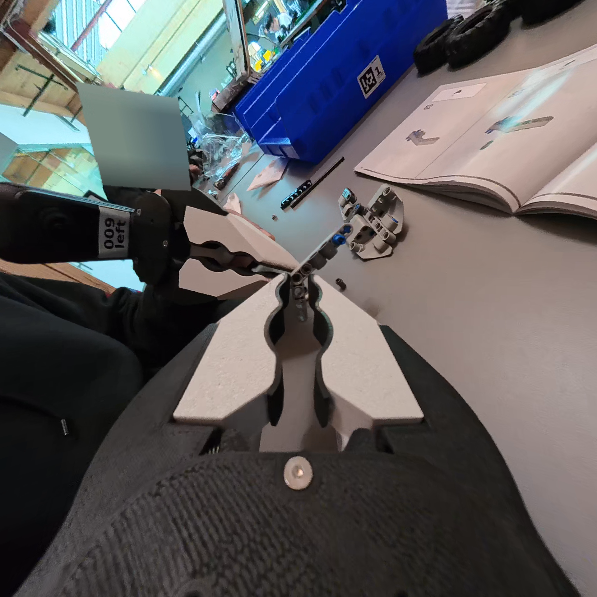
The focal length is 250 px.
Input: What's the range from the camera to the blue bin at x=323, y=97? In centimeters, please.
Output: about 34.2cm
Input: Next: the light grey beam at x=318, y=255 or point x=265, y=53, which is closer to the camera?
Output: the light grey beam at x=318, y=255
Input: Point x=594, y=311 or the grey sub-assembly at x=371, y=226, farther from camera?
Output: the grey sub-assembly at x=371, y=226
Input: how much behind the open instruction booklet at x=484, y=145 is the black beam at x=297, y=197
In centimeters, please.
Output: about 19.5cm
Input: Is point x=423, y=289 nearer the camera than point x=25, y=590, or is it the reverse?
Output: point x=25, y=590
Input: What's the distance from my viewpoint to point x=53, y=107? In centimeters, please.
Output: about 483.8cm
